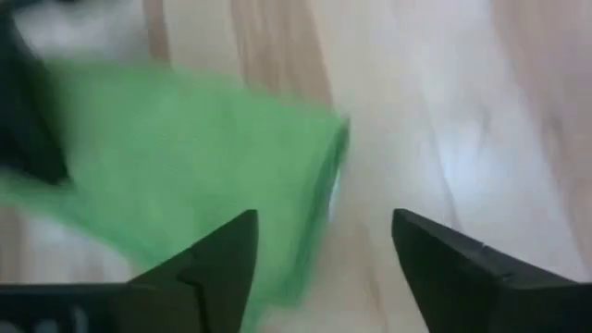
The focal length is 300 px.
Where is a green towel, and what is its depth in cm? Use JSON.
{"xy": [191, 151], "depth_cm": 17.4}
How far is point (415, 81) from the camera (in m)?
0.154
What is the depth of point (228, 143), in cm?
17.0
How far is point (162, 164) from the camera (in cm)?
17.6
